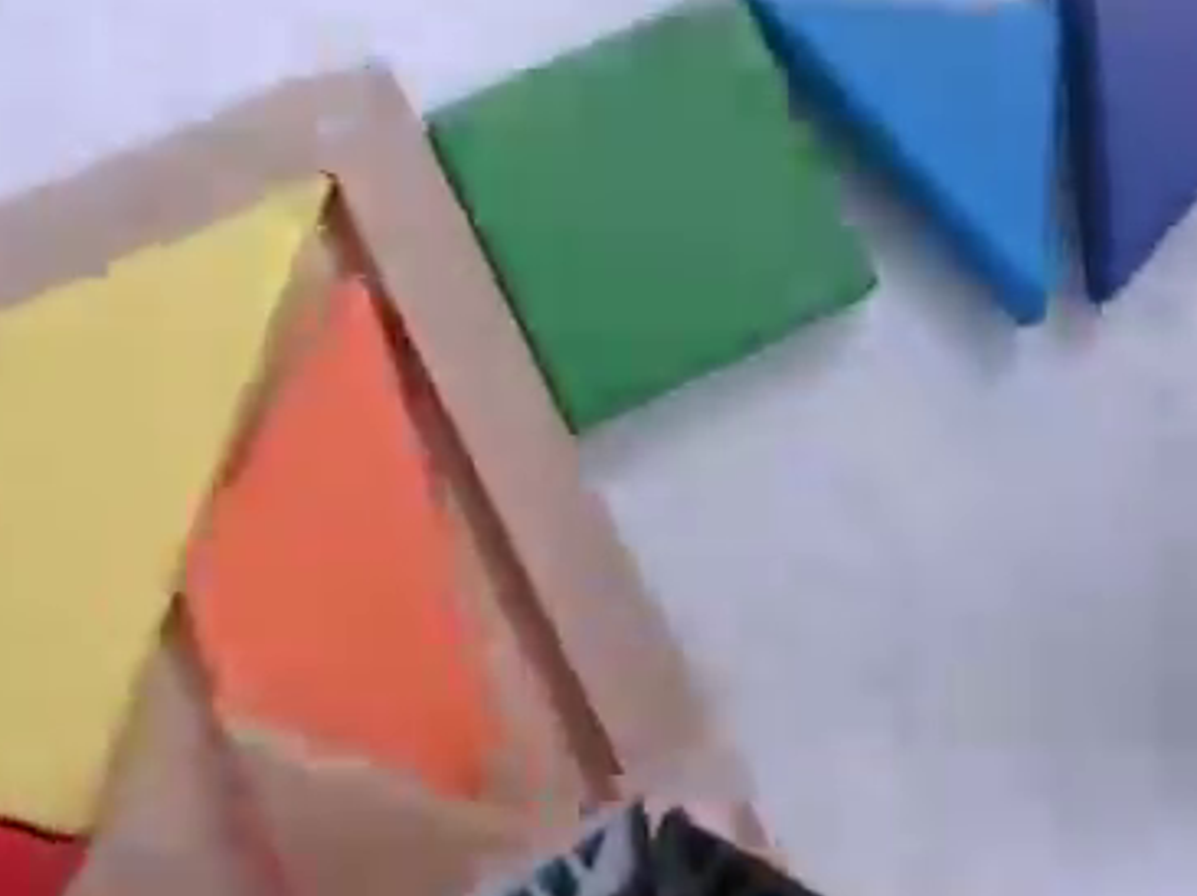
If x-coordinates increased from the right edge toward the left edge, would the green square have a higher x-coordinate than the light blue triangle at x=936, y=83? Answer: yes
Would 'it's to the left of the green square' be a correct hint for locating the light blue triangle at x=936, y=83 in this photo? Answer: no
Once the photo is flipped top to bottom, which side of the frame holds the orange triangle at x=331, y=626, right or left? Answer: left
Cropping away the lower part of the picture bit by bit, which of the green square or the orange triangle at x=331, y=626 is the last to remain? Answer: the green square
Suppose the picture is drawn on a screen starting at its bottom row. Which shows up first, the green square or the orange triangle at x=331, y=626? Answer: the orange triangle
